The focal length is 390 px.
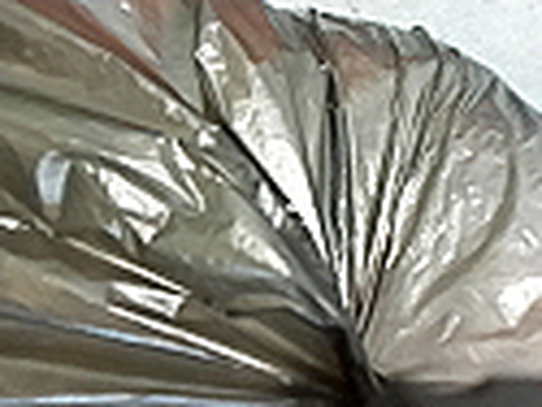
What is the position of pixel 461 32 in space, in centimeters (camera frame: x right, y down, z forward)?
(32.0, -28.8, 66.2)

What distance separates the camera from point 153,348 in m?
0.12

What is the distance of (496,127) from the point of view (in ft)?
0.50

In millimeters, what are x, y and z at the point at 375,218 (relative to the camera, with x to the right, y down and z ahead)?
(34, 5, 128)

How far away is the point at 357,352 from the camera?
4.57 inches

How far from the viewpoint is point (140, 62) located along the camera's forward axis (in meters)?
0.13

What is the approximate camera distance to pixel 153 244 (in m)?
0.12

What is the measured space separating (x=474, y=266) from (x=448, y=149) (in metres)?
0.04

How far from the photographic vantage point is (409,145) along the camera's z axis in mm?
138

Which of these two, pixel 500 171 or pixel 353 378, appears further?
pixel 500 171

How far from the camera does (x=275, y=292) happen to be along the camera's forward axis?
0.12 meters

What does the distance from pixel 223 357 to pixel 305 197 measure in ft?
0.18

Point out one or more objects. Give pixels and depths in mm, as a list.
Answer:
- trash bag [470, 205]: 136 mm

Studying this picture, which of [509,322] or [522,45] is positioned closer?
[509,322]

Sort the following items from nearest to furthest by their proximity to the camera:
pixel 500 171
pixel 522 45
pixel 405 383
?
1. pixel 405 383
2. pixel 500 171
3. pixel 522 45

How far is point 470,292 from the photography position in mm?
126

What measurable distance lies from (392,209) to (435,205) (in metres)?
0.02

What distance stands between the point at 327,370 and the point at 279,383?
0.01 metres
